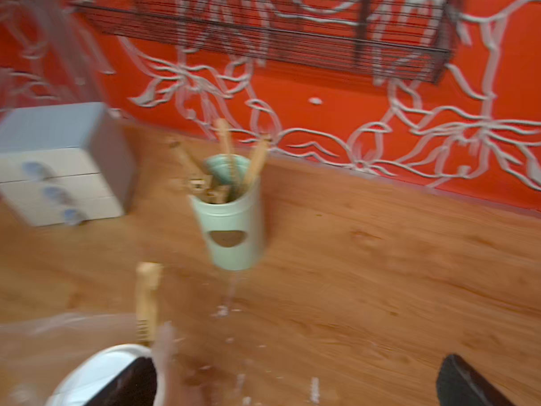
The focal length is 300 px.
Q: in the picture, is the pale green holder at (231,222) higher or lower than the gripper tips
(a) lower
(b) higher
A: b
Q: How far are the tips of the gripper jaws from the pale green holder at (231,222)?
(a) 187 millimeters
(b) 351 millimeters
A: b
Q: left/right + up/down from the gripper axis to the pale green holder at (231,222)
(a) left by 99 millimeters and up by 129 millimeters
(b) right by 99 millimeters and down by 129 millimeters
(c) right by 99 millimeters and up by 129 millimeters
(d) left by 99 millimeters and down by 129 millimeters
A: d
